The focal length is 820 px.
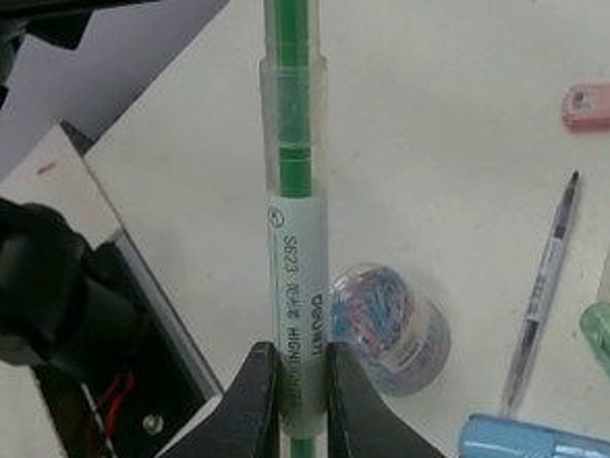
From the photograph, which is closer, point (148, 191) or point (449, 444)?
point (449, 444)

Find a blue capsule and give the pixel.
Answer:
[550,454]

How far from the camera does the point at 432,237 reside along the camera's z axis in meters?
0.49

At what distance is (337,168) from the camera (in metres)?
0.56

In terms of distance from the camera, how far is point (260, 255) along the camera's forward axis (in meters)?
0.56

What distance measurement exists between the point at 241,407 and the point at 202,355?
44.9 cm

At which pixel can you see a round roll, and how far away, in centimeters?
[386, 322], 41.9 centimeters

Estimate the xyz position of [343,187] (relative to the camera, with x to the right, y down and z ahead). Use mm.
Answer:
(26, -28, 552)

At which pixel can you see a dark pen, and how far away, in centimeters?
(542, 287), 42.6 centimeters

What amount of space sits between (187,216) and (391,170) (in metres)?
0.18

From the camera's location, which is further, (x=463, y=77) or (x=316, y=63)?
(x=463, y=77)

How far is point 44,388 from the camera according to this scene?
615mm

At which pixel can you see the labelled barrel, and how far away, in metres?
(297, 278), 0.131 metres

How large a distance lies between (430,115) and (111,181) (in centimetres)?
30.7

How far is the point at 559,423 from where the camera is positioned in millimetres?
393

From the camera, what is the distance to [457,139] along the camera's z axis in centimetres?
51.6

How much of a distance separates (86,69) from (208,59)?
134mm

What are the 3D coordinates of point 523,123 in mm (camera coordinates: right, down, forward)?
(132, -64, 494)

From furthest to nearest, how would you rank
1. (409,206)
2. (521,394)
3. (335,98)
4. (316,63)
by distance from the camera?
(335,98)
(409,206)
(521,394)
(316,63)

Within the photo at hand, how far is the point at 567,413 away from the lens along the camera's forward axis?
39.3 centimetres

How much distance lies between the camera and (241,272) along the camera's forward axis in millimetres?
566
